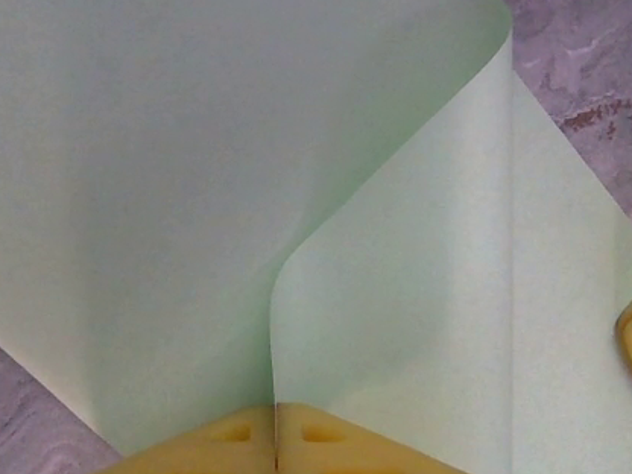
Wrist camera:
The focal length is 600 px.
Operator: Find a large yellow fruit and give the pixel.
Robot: I don't see any large yellow fruit in this image.
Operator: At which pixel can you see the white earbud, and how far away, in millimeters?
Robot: I can't answer that: there isn't a white earbud in the photo.
